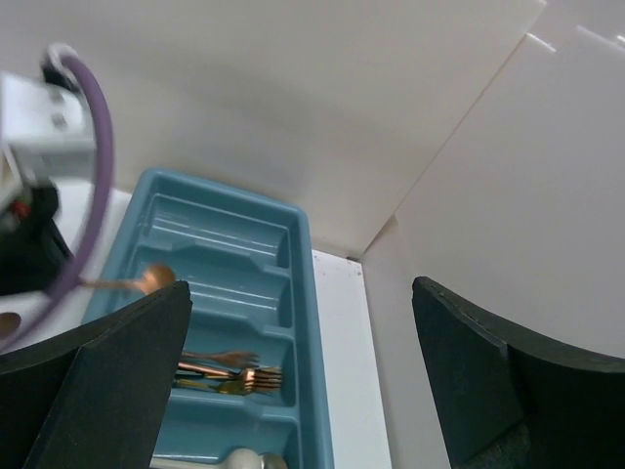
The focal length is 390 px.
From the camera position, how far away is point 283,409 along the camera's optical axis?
1.606 ft

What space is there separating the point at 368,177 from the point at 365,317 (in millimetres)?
264

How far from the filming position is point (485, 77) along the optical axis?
58.1 centimetres

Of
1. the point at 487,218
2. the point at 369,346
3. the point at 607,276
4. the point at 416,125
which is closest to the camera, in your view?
the point at 607,276

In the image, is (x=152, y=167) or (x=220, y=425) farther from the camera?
(x=152, y=167)

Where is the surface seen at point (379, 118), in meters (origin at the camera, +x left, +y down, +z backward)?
(-0.105, -0.192, -0.626)

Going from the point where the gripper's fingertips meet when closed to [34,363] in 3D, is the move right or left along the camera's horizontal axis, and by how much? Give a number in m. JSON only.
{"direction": "left", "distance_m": 0.048}

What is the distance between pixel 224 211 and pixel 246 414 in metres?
0.359

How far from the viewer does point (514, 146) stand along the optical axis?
520 millimetres

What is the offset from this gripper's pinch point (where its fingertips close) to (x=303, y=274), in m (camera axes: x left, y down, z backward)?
(0.013, 0.041, -0.475)

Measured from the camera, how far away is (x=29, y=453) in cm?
6.8

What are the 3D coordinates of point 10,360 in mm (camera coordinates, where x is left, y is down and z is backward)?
(61, 25, -76)

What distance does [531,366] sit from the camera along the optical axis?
67 mm

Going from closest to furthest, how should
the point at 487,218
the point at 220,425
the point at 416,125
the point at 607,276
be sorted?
the point at 607,276 → the point at 220,425 → the point at 487,218 → the point at 416,125

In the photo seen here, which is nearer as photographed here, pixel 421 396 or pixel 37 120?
pixel 37 120

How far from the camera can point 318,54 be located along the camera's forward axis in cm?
55.5

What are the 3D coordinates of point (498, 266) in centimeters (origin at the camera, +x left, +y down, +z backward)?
(-24.0, 3.8, -50.2)

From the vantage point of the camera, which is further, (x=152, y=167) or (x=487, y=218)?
(x=152, y=167)

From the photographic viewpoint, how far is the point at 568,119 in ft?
1.493

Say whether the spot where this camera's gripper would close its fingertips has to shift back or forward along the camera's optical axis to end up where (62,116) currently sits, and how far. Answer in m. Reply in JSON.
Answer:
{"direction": "forward", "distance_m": 0.036}

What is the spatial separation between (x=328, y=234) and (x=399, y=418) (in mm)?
373

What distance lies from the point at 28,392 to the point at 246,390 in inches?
19.49

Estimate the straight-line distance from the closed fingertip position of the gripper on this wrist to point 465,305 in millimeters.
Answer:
62

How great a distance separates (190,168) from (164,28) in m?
0.230

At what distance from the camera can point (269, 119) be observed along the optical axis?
2.048 feet

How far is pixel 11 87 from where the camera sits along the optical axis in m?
0.183

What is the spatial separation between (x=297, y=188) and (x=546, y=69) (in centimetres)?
42.3
